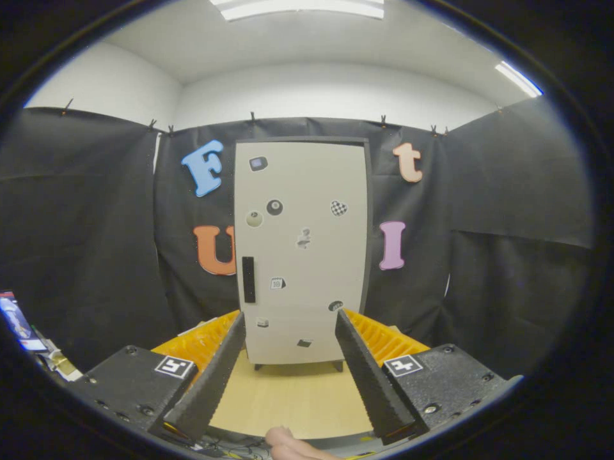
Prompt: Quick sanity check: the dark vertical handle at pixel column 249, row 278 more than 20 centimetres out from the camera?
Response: Yes

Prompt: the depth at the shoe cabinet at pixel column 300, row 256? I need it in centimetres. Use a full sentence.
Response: The estimated depth of the shoe cabinet at pixel column 300, row 256 from the camera is 54.8 centimetres.

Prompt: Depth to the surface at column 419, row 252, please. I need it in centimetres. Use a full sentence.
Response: The surface at column 419, row 252 sits 112.8 centimetres from the camera.

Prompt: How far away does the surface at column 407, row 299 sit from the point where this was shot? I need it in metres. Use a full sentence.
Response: The surface at column 407, row 299 sits 1.136 metres from the camera.

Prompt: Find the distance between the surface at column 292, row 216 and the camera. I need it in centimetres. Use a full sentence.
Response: The surface at column 292, row 216 lies at roughly 53.1 centimetres from the camera.

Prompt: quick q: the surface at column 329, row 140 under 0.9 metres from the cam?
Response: Yes

